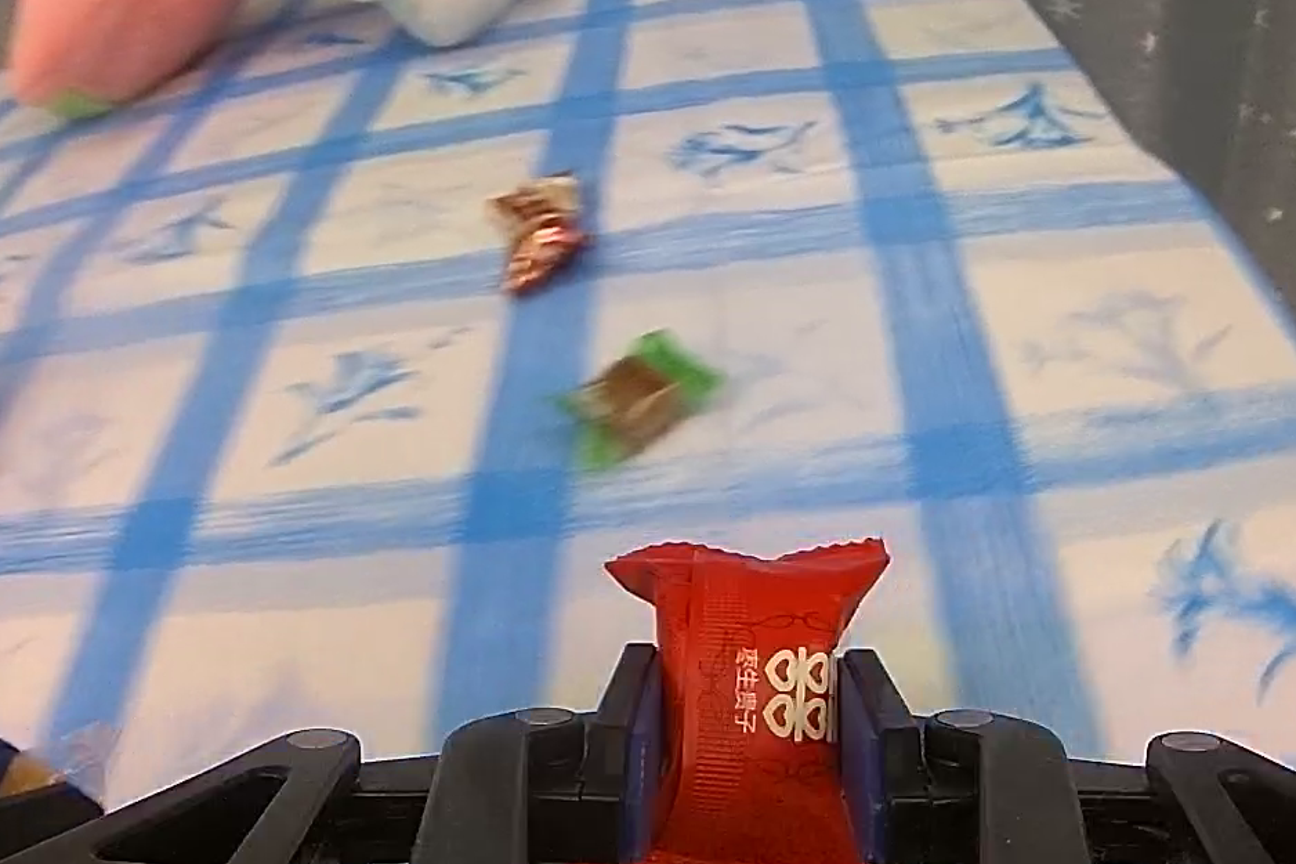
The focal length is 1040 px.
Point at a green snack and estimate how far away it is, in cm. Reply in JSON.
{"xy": [655, 383], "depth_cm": 27.6}
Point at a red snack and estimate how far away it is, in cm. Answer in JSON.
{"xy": [755, 825], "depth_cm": 12.9}
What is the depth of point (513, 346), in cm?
31.4
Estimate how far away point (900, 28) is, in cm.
45.3
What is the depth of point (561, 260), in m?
0.338
